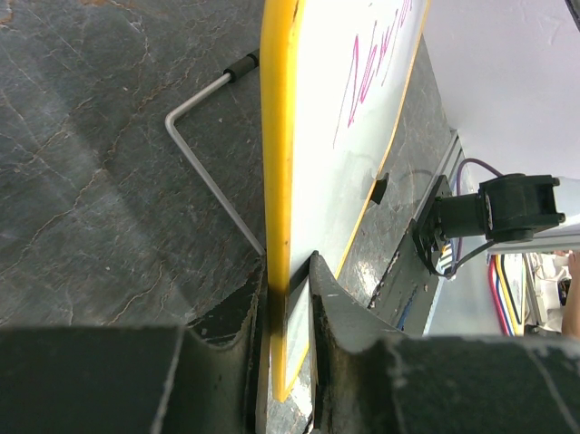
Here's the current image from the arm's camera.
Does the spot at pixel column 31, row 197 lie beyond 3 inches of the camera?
yep
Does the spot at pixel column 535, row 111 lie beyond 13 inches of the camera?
yep
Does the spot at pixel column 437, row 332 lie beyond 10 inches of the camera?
yep
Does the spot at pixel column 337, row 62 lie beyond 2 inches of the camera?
yep
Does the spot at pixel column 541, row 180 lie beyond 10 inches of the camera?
yep
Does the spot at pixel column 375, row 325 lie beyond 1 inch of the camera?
yep
